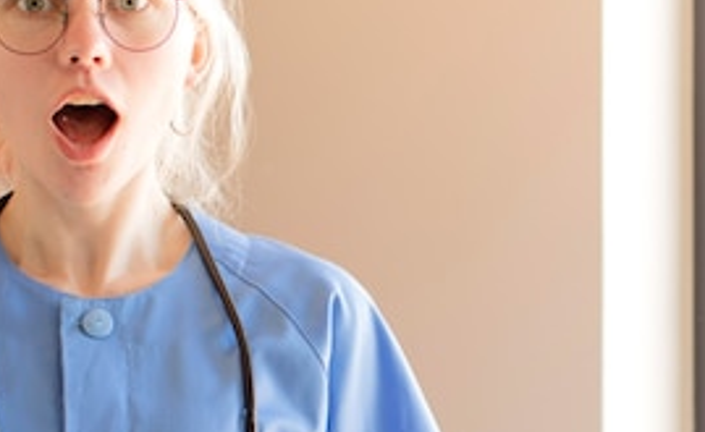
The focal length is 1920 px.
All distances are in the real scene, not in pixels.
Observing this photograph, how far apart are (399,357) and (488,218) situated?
42 centimetres

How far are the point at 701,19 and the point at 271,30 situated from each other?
55cm

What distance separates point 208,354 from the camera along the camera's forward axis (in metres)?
1.36

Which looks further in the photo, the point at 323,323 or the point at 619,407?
the point at 619,407

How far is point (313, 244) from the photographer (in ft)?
6.88

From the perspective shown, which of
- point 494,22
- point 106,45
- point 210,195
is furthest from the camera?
point 494,22

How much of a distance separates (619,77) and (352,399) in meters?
0.49

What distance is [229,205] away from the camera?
2.22 meters

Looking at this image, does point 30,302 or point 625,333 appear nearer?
point 30,302

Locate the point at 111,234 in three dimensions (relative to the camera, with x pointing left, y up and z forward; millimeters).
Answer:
(174, -13, 1382)

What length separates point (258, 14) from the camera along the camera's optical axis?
219 cm

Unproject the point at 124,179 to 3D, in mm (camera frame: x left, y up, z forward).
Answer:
(159, 26, 1332)

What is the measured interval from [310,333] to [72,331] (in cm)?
17

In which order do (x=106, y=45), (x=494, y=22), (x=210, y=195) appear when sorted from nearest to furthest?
(x=106, y=45), (x=210, y=195), (x=494, y=22)

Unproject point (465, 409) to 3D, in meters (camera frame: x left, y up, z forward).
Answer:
(-0.11, -0.19, 1.88)

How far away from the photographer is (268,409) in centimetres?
136

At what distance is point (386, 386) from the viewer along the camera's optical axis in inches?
56.7

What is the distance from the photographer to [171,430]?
1327 mm

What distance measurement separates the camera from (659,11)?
5.88 ft

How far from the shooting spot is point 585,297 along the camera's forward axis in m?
1.74

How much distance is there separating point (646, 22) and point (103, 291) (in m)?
0.64

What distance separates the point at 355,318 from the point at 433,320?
1.64 feet
